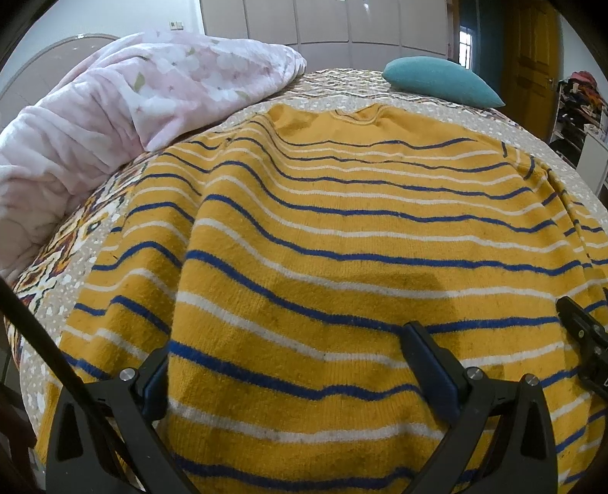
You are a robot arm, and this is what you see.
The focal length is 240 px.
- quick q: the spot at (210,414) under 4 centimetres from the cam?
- no
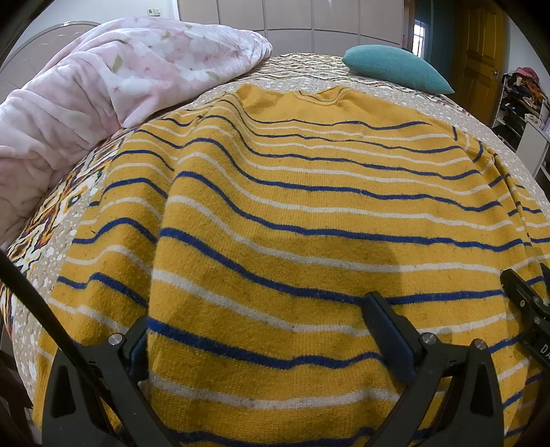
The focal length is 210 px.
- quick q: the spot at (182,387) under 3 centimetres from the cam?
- no
